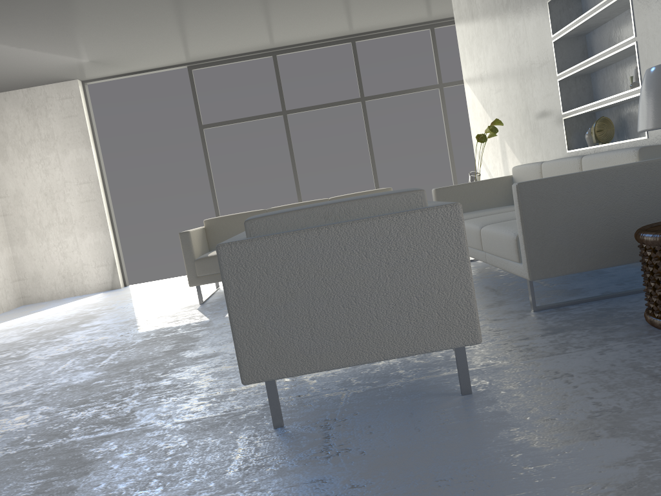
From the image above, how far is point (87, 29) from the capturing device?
512 cm

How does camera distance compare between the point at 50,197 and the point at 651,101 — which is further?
the point at 50,197

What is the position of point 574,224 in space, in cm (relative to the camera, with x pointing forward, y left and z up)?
(252, -107, 10)

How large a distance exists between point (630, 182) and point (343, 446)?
1792 millimetres

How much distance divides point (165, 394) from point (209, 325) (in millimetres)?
1320

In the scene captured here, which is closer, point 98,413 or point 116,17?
point 98,413

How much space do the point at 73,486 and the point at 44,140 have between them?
6.07m

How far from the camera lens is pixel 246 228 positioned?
5.78 feet

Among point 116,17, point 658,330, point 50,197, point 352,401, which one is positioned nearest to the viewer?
point 352,401

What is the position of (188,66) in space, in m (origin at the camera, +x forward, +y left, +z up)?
(6.85, 1.70, 2.17)

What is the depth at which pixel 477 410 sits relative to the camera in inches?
64.9

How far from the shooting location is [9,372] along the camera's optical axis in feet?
10.7

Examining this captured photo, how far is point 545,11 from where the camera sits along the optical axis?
3788 mm

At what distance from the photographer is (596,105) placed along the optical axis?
11.0 ft

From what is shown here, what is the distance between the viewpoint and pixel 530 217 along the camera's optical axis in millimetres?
2509

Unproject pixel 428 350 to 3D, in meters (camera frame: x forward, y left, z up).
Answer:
(1.74, -0.30, -0.31)

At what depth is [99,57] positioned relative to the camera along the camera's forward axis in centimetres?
598

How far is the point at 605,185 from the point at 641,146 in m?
0.29

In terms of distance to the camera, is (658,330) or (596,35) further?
(596,35)

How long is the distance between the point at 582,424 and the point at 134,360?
7.51 feet

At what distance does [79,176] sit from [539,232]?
229 inches

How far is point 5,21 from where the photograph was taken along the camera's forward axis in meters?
4.63

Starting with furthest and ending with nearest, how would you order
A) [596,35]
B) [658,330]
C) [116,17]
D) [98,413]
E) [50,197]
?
1. [50,197]
2. [116,17]
3. [596,35]
4. [98,413]
5. [658,330]
